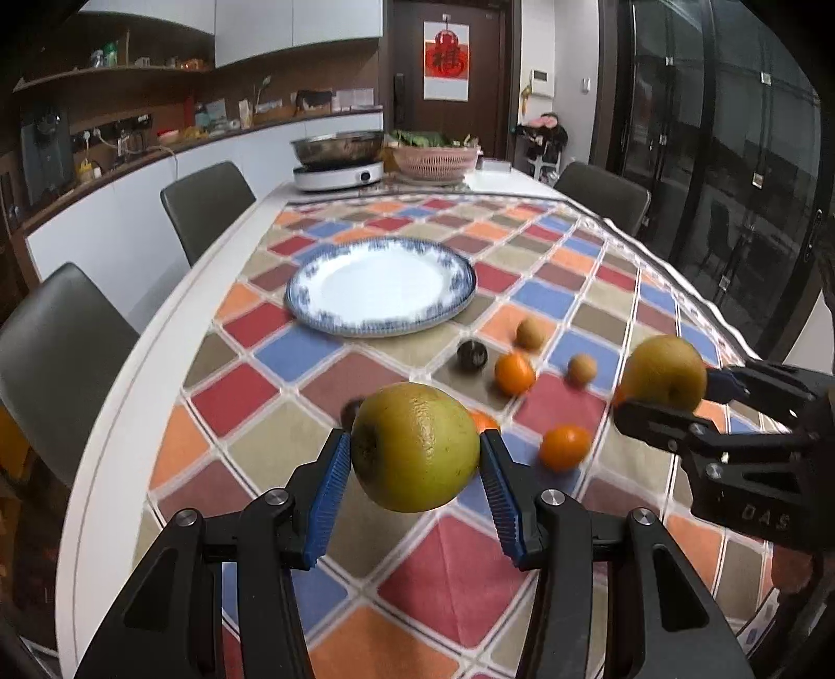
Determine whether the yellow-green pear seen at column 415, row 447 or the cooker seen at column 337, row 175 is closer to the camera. The yellow-green pear.
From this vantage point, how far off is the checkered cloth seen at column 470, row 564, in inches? 5.9 in.
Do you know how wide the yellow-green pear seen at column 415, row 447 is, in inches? 1.7 in.
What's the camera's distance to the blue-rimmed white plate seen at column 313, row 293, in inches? 13.4 in.
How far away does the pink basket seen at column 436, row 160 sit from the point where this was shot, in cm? 65.9 cm.
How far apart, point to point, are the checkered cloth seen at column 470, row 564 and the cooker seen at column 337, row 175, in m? 0.776 m.
